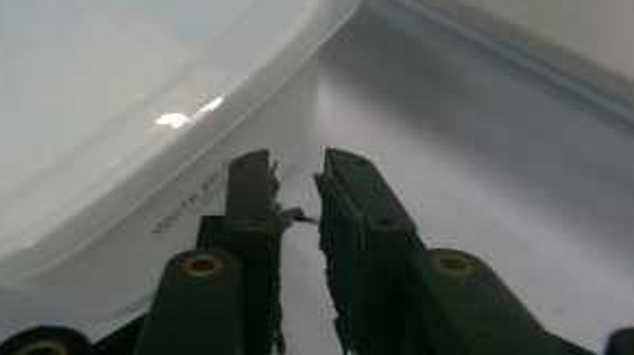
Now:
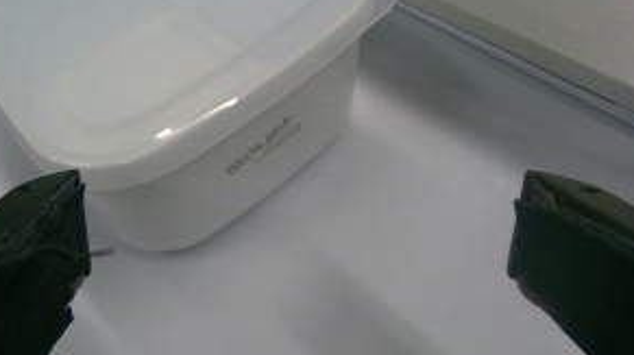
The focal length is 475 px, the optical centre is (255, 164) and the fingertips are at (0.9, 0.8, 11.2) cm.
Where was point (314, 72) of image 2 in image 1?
[261, 108]
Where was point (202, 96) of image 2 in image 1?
[125, 137]
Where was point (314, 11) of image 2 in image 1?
[257, 23]
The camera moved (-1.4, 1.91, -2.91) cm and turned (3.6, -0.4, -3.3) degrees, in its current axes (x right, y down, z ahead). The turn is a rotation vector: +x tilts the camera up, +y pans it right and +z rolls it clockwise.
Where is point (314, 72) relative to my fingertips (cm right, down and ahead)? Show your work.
Match in image 1: (261, 108)
Lens distortion: small
With the camera's turn undone = (261, 108) rotated by (-3.6, 0.4, 3.3) degrees = (267, 139)
Shift in y = 139 - 72 = 67 px
Pixels from centre = 139 - 164 = -25 px
Depth = (focal length * move down - pixels from centre * move ahead) / shift = (475 * 1.91 - (-25) * (-2.91)) / 67 = (907.25 - 72.75) / 67 = 834.5 / 67 = 12.5 cm
Right of the camera = (x - centre x) * depth / focal length = (314 - 255) * 12.5 / 475 = 1.6 cm
Down from the camera = (y - centre y) * depth / focal length = (72 - 164) * 12.5 / 475 = -2.4 cm
Offset = (right, down, depth) - fingertips = (1.6, -2.4, 12.5) - (0.9, 0.8, 11.2) = (0.7, -3.2, 1.3) cm
Is that point where the fingertips would close? no
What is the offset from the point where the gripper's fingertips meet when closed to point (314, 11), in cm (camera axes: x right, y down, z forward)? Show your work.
Match in image 1: (257, 23)
Lens distortion: small
With the camera's turn undone = (257, 23) rotated by (-3.6, 0.4, 3.3) degrees = (267, 55)
Shift in x = 267 - 314 = -47 px
Pixels from centre = 267 - 255 = 12 px
Depth = (focal length * move right - pixels from centre * move ahead) / shift = (475 * (-1.4) - 12 * (-2.91)) / (-47) = (-665 - (-34.92)) / (-47) = -630.08 / (-47) = 13.4 cm
Right of the camera = (x - centre x) * depth / focal length = (314 - 255) * 13.4 / 475 = 1.7 cm
Down from the camera = (y - centre y) * depth / focal length = (11 - 164) * 13.4 / 475 = -4.3 cm
Offset = (right, down, depth) - fingertips = (1.7, -4.3, 13.4) - (0.9, 0.8, 11.2) = (0.8, -5.1, 2.2) cm
Is that point where the fingertips would close? no
